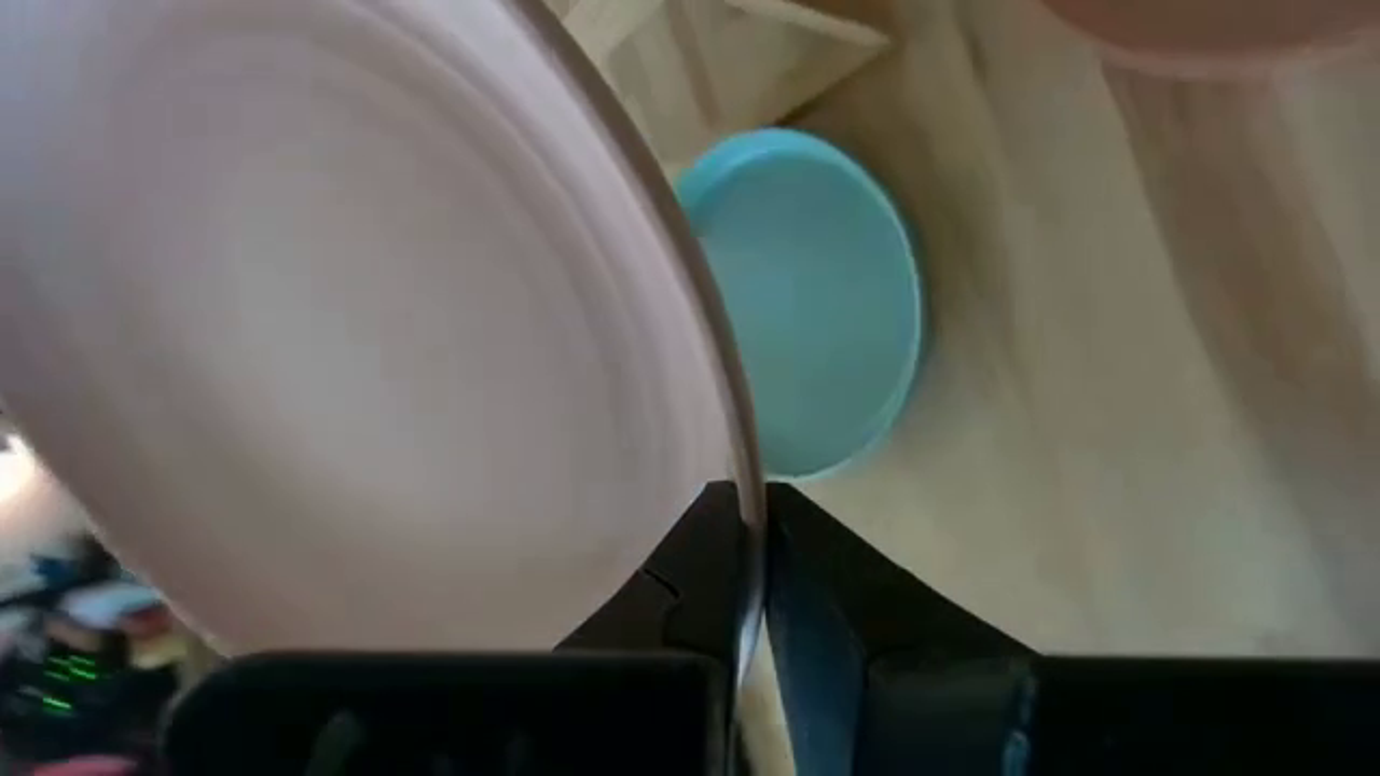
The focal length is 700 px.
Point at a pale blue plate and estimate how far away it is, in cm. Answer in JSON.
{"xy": [798, 225], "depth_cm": 37.3}
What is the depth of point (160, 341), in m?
0.165
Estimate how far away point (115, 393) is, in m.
0.168
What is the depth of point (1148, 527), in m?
0.283
